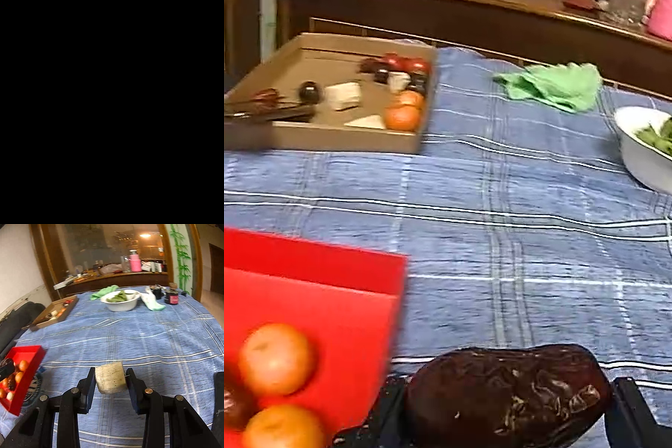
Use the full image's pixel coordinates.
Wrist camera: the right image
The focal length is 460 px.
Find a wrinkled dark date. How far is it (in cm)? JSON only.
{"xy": [505, 416], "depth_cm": 9.7}
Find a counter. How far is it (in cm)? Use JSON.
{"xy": [661, 303], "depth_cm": 31.6}
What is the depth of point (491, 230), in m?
0.35
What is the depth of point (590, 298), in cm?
30.5
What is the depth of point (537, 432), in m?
0.10
